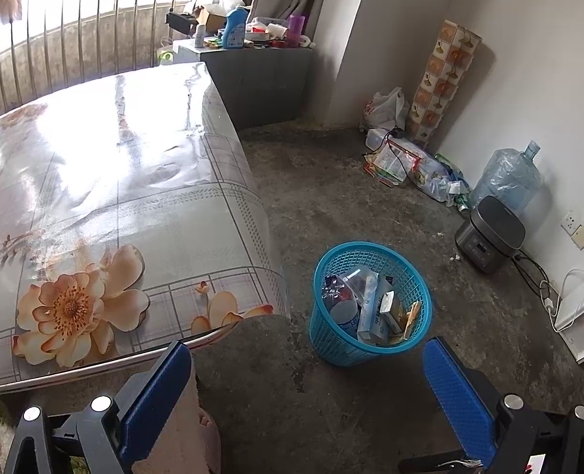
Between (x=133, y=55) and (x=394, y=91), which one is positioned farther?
(x=133, y=55)

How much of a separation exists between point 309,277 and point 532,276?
1.12m

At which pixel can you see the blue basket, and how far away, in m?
[421,291], 0.567 m

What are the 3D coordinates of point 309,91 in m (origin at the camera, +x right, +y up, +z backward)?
(0.086, 0.794, -1.420)

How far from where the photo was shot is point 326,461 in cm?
48.1

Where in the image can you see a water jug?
(507, 181)

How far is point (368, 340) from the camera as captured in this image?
0.55 meters

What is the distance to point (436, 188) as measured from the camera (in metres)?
1.19

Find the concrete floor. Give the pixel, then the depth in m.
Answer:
(355,188), 1.132 m

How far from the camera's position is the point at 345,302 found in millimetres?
546

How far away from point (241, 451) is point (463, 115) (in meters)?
1.73

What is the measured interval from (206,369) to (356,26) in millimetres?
1432

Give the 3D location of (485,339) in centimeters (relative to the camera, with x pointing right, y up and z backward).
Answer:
(63.7, -32.5, -75.0)

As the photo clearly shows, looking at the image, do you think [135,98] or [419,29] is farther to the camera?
[419,29]

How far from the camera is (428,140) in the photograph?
1513 millimetres

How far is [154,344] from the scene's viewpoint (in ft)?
0.51

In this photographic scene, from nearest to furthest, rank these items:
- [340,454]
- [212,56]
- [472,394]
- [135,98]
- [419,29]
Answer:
[472,394], [135,98], [340,454], [212,56], [419,29]

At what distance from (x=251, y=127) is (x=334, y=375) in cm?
115.2

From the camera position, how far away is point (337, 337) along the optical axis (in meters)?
0.49

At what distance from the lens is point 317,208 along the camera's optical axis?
1005 mm

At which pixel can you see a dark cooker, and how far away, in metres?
(491, 235), 0.833 metres
